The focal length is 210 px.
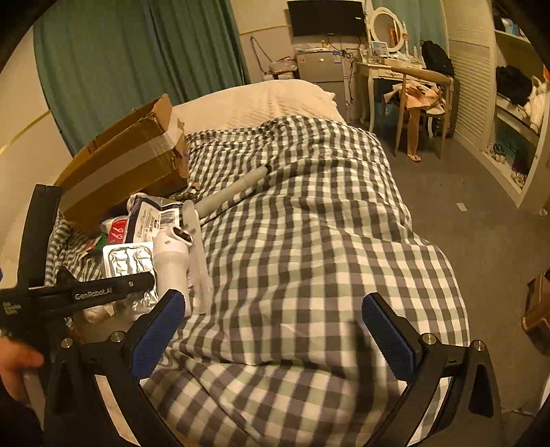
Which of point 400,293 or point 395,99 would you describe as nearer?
point 400,293

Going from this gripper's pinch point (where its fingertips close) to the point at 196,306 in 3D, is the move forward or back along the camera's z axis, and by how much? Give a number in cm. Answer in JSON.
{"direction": "forward", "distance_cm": 6.0}

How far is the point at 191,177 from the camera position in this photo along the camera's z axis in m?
0.37

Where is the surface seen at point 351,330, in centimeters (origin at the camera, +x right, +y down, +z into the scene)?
(4.6, 6.1, 11.3)

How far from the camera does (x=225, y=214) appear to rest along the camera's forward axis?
277mm

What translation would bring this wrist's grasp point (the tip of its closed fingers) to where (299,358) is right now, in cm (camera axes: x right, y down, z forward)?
(1.4, 4.1, -1.8)

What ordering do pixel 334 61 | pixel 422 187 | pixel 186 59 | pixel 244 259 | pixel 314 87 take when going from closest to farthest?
pixel 244 259 → pixel 314 87 → pixel 422 187 → pixel 334 61 → pixel 186 59

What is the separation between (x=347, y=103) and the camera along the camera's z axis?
1.68 metres

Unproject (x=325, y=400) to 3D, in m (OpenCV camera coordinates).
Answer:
(0.028, 0.093, 0.086)

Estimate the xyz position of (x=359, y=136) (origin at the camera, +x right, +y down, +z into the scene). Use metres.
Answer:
(0.152, -0.169, 0.334)

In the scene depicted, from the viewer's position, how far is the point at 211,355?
14.0 centimetres

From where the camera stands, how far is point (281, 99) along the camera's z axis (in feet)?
1.46

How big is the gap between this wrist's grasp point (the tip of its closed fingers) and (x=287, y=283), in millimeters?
33

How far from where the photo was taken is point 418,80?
1.05 meters

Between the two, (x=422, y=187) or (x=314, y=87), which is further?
(x=422, y=187)

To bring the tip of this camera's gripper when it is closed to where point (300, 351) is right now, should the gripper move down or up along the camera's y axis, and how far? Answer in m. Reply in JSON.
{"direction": "down", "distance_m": 0.037}

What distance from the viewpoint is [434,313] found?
11.2 cm

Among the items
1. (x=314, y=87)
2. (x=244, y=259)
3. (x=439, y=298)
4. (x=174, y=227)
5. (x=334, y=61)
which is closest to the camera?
(x=439, y=298)

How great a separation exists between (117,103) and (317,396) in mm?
2075

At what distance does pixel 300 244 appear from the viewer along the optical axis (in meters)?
0.20

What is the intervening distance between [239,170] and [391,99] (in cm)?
159.3

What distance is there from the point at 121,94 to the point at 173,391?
2.10m

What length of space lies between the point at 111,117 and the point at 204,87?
4.024 ft

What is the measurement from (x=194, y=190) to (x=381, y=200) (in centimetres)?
30.1

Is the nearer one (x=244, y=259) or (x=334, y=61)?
(x=244, y=259)

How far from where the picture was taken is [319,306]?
0.13 meters

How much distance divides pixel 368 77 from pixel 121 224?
2.03m
